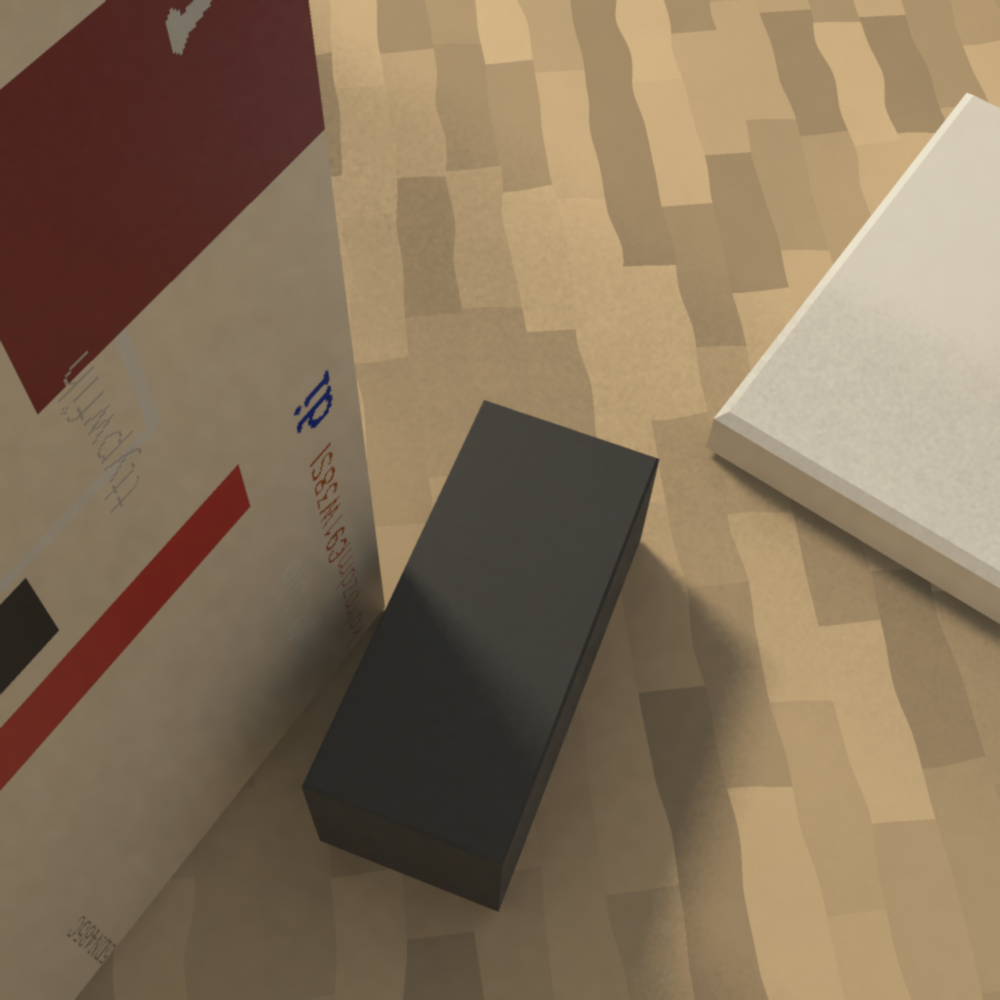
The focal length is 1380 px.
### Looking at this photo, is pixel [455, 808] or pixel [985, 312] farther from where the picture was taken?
pixel [985, 312]

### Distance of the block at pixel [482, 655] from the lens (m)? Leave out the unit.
0.231

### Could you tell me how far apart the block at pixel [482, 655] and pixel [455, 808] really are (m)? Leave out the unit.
0.026

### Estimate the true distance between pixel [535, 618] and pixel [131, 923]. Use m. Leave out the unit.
0.087

